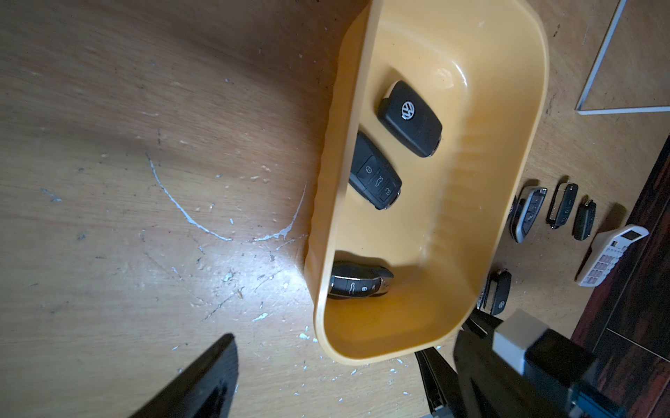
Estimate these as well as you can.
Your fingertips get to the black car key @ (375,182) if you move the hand 2.7 cm to the right, 2.0 cm up and 12.2 cm forward.
